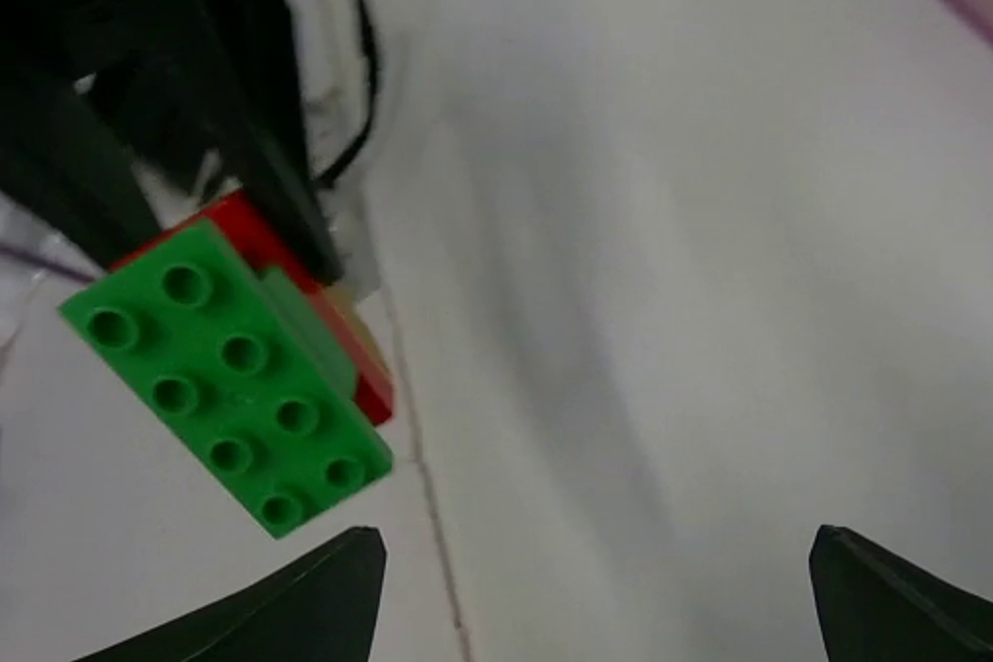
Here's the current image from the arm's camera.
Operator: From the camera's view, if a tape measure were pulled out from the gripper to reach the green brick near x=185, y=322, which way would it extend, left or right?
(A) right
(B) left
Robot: B
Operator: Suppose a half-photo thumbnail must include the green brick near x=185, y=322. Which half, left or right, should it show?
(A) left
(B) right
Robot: A
